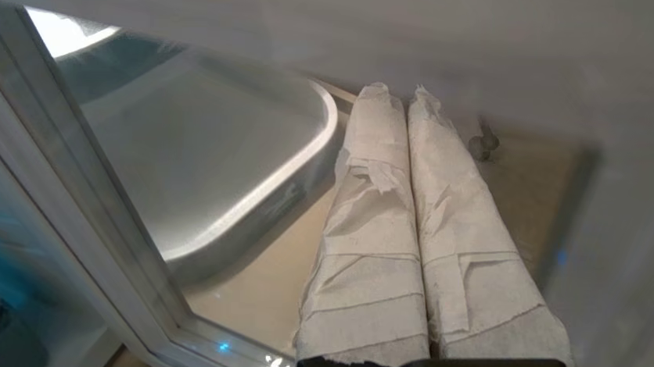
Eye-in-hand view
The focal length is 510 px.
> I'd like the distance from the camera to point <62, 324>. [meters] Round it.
0.48m
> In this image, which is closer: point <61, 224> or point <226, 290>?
point <61, 224>
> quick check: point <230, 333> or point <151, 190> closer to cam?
point <230, 333>
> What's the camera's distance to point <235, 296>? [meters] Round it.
0.56m
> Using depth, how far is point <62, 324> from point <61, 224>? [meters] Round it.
0.20m
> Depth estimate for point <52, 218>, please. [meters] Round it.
0.33m
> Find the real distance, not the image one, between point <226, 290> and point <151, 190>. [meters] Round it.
0.19m
